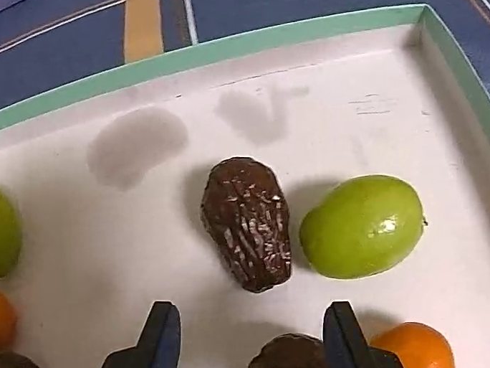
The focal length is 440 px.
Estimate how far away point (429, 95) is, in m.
0.219
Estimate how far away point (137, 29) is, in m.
0.277
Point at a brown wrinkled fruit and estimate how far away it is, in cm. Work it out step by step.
Location: (243, 204)
Opposite edges: (222, 161), (275, 285)
Size in the image = sqrt((275 - 222)^2 + (285 - 161)^2) = 135 px
True size ≈ 5.6 cm
Depth = focal length * true size / size in the image = 440 * 5.6 / 135 = 18.3 cm
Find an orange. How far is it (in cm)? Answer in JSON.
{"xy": [423, 351], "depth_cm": 13.9}
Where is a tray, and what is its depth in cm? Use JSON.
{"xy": [104, 163], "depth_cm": 23.5}
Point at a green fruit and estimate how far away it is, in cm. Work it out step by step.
Location: (367, 224)
Opposite edges: (305, 255), (419, 199)
Size in the image = sqrt((419 - 305)^2 + (255 - 199)^2) = 127 px
True size ≈ 5.0 cm
Depth = focal length * true size / size in the image = 440 * 5.0 / 127 = 17.3 cm
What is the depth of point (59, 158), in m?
0.242
